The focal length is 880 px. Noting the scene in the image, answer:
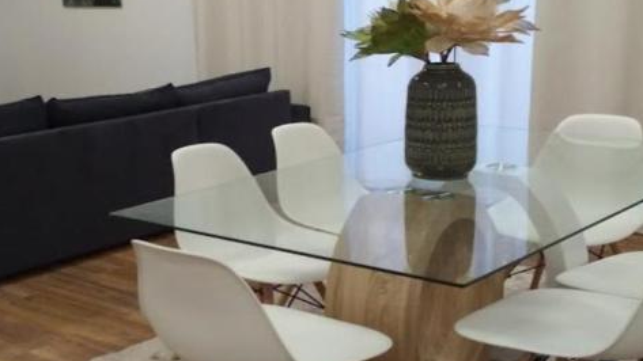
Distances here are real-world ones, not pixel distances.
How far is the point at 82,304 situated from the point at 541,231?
2.13 meters

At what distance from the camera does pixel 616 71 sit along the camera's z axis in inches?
174

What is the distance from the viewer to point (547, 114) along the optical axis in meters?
4.64

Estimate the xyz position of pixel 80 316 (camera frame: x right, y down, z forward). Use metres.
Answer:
(-1.01, 0.57, 3.59)

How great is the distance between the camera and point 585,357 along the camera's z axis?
7.18ft

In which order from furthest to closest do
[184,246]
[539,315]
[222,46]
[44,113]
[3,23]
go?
[3,23] → [222,46] → [44,113] → [184,246] → [539,315]

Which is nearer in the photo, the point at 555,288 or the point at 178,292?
the point at 178,292

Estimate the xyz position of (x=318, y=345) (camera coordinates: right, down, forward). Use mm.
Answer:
(-11, 418, 2249)

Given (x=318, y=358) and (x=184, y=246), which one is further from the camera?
(x=184, y=246)

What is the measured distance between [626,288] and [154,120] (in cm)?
248

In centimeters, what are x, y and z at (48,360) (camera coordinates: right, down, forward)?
(-102, 67, 318)

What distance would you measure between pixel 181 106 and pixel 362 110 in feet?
4.21

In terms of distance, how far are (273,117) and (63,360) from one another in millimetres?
2234

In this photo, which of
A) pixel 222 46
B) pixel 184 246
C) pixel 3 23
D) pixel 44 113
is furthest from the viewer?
pixel 3 23

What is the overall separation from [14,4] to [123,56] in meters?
1.34

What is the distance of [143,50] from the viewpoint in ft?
20.9

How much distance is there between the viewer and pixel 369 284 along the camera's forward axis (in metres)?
2.62

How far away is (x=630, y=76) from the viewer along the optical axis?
14.5 feet

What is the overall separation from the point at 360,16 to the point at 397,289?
3.01m

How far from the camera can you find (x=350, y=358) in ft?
7.14

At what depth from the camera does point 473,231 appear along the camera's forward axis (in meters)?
2.39

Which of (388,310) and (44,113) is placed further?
(44,113)

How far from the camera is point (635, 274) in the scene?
9.11 ft
